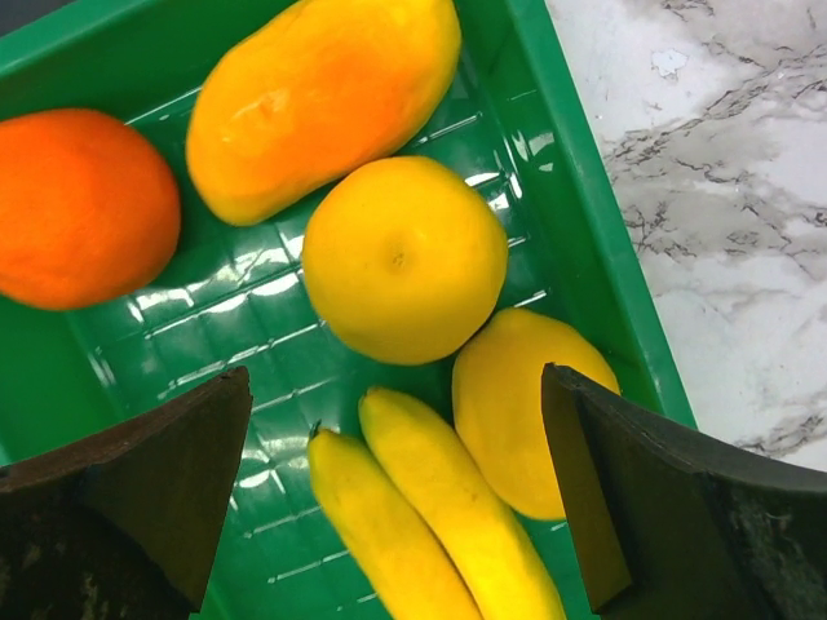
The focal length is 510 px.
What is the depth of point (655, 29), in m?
0.216
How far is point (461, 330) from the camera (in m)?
0.176
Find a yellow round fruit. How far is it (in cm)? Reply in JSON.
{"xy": [403, 258], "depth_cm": 15.9}
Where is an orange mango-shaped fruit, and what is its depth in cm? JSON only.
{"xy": [323, 91], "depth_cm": 17.0}
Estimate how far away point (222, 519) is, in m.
0.126
